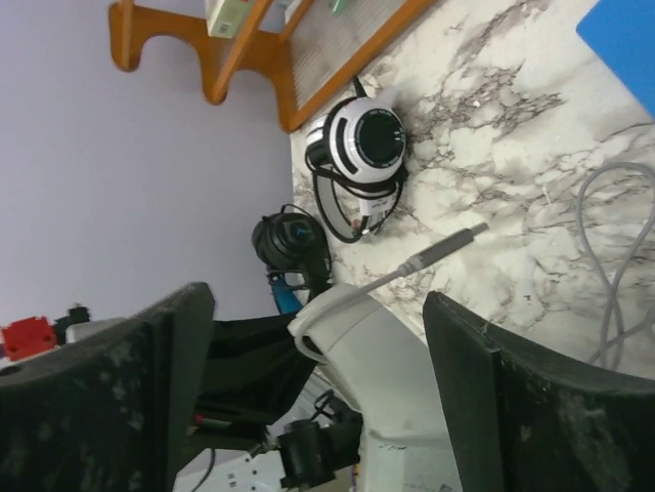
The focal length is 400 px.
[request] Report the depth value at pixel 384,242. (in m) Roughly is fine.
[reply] 0.55 m.
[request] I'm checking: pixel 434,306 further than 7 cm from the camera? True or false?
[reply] True.
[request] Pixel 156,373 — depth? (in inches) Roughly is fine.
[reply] 4 in.
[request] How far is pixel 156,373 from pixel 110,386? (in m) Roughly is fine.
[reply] 0.02 m.
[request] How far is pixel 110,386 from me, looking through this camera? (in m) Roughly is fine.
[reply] 0.09 m.
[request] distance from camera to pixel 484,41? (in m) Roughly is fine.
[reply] 0.38 m.
